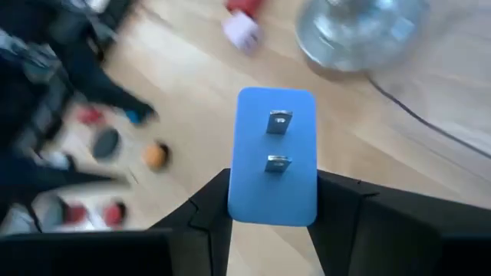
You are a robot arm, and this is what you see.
Looking at the picture, what's the actual width of the blue block seen at (271, 198)? Use a full sentence.
Measured across, the blue block seen at (271, 198) comes to 2.7 cm.
Tell me the actual length of the blue block seen at (271, 198). Use a full sentence.
The length of the blue block seen at (271, 198) is about 4.4 cm.
Estimate the camera's range to the blue block seen at (271, 198). Use a full sentence.
The range from the camera to the blue block seen at (271, 198) is 7.7 cm.
